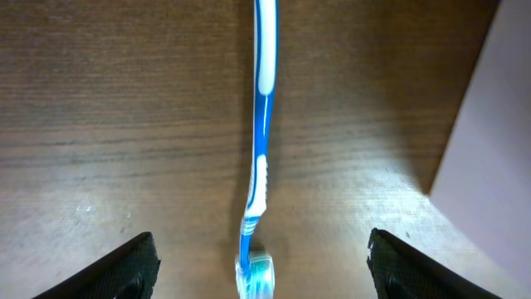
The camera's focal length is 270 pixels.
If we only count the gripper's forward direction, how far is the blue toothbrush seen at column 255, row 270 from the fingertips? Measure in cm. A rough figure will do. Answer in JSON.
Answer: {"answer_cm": 5}
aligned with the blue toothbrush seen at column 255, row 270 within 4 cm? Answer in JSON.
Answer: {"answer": false}
